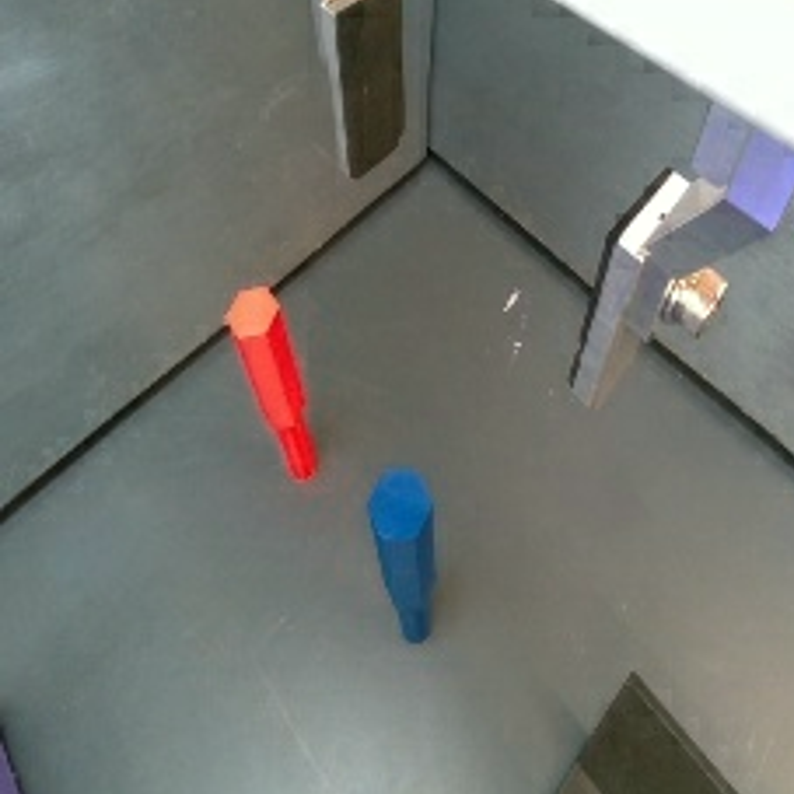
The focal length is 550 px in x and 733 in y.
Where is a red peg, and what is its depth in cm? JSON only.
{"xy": [257, 320], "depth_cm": 23.1}
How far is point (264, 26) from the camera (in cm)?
35.8
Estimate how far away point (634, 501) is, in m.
0.299
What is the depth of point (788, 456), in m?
0.307
